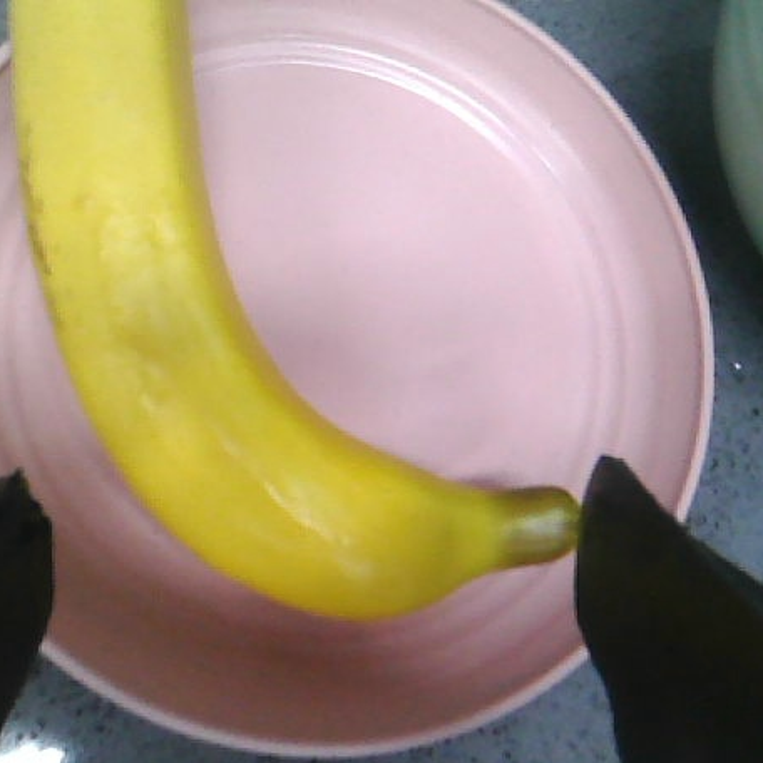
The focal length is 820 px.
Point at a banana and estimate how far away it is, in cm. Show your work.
Location: (188, 387)
Edges: (13, 62), (437, 600)
Span in pixels = √((437 - 13)² + (600 - 62)²) = 685 px
Actual span ≈ 13.9 cm
Depth = focal length × actual span / span in pixels = 820 × 13.9 / 685 = 16.6 cm
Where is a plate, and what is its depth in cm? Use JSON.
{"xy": [474, 251], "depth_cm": 22.7}
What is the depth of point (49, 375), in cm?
19.2
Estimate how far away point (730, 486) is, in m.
0.23
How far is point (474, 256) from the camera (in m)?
0.23
